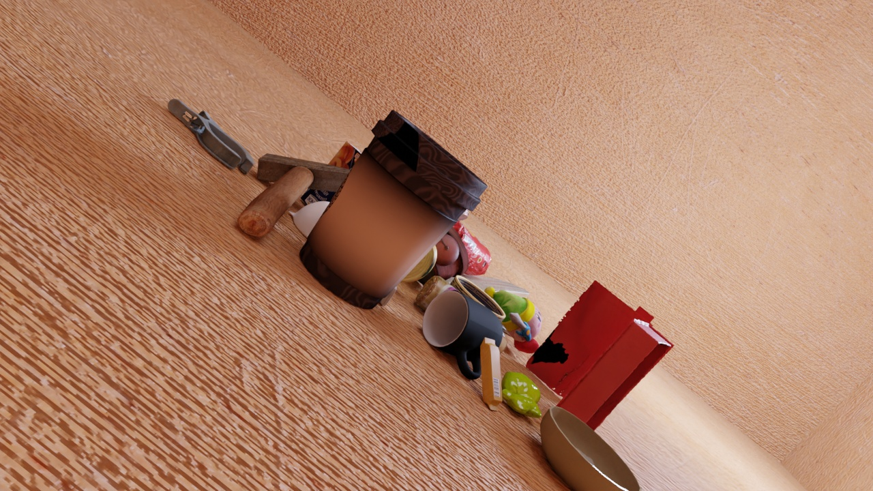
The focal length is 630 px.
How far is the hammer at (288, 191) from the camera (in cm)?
89.2
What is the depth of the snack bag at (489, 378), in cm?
85.9
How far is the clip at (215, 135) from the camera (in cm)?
96.6
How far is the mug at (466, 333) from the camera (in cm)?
90.7
